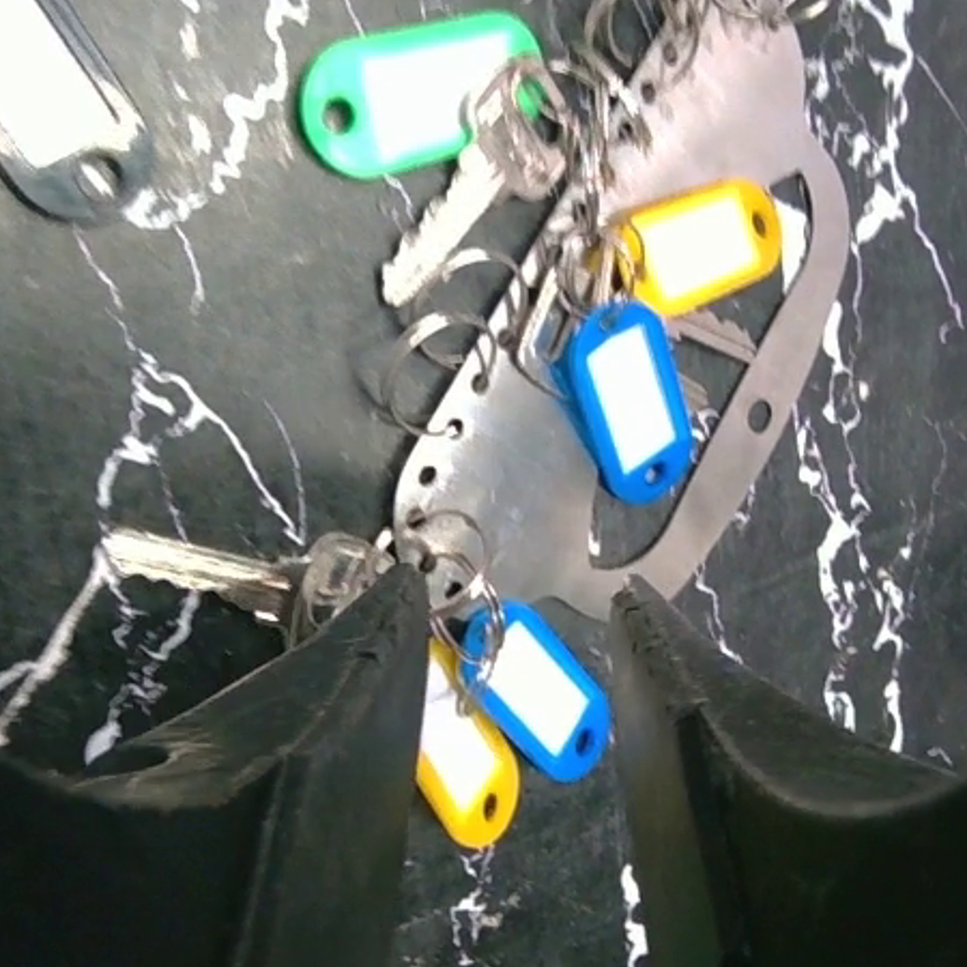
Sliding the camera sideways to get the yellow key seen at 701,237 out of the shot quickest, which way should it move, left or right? left
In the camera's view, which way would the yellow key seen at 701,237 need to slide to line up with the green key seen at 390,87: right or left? left
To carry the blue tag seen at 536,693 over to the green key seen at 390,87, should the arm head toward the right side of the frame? no
